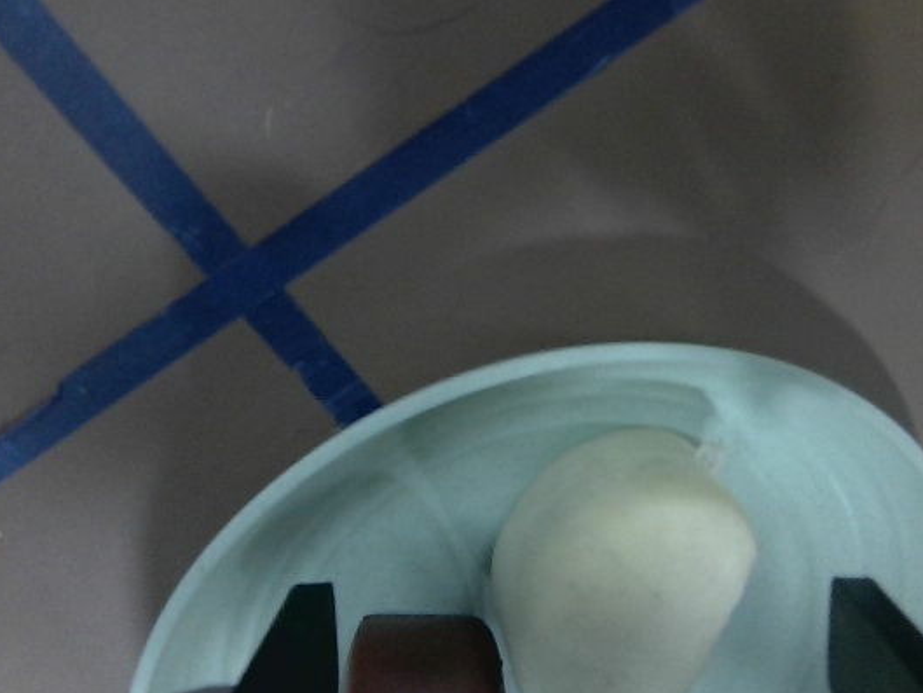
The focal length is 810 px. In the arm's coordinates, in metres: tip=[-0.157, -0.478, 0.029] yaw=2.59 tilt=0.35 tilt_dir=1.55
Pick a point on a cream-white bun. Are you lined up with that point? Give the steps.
Cream-white bun: pixel (623, 561)
Spot straight below the gripper: (576, 599)
Offset right in the picture ≈ 0.008 m
Offset up in the picture ≈ 0.011 m
Picture right, in the arm's axes = (cos(yaw), sin(yaw)) = (cos(2.59), sin(2.59)) = (-0.852, 0.524)
Picture up, in the arm's axes = (-sin(yaw), cos(yaw)) = (-0.524, -0.852)
Move = offset right × picture right + offset up × picture up = 0.008 × (-0.852, 0.524) + 0.011 × (-0.524, -0.852) = (-0.013, -0.005) m
Target = tip + move = (-0.157, -0.478) + (-0.013, -0.005) = (-0.170, -0.483) m
Length of the move = √((-0.013)² + (-0.005)²) = 0.014 m
Lined up (within 0.02 m)? 0.014 < 0.02, so yes
